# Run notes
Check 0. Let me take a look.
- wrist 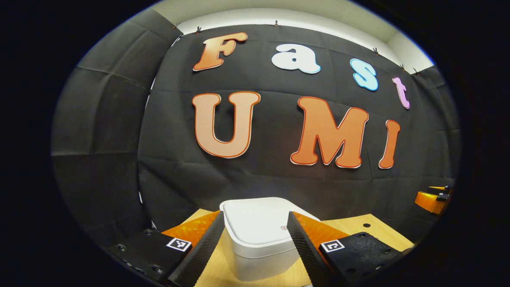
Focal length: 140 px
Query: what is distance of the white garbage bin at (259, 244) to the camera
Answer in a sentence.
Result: The white garbage bin at (259, 244) lies at roughly 17.7 cm from the camera.
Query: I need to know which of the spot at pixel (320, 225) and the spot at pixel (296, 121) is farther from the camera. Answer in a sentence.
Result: Between the spot at pixel (296, 121) and the spot at pixel (320, 225), the one that lies farther from the camera is the spot at pixel (296, 121).
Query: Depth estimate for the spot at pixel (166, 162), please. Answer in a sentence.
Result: The distance between the lens and the spot at pixel (166, 162) is 59.4 cm.
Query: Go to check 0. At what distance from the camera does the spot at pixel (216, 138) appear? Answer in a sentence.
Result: Looking through the camera, the spot at pixel (216, 138) is about 59.3 cm away.
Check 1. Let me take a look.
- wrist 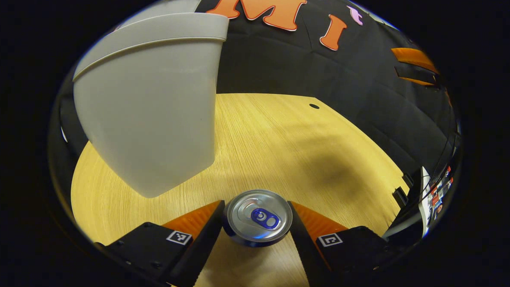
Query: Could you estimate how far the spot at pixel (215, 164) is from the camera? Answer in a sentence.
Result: In camera coordinates, the spot at pixel (215, 164) has a depth of 27.6 cm.
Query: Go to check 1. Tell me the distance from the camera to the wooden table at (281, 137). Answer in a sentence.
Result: The camera's distance to the wooden table at (281, 137) comes out to 38.5 cm.
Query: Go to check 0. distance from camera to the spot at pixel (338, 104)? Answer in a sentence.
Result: The camera's distance to the spot at pixel (338, 104) comes out to 52.8 cm.
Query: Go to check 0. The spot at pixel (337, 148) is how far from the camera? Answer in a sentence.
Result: The spot at pixel (337, 148) is at a depth of 53.8 cm.
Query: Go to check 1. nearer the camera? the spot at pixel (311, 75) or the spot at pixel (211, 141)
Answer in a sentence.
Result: Looking at the spot at pixel (311, 75) and the spot at pixel (211, 141), what sits nearer the lens is the spot at pixel (211, 141).
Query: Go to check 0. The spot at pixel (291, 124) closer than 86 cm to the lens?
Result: Yes.
